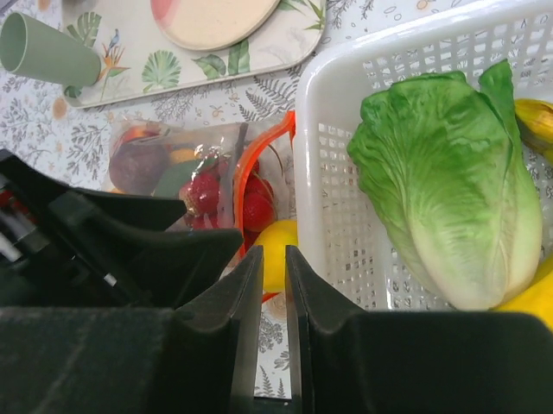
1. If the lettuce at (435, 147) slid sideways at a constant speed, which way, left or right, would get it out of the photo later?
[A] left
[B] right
[A] left
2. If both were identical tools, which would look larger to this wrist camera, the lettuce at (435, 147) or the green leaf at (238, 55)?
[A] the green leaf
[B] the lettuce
[B] the lettuce
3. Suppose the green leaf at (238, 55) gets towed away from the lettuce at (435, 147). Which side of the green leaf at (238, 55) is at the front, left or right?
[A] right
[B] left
[B] left
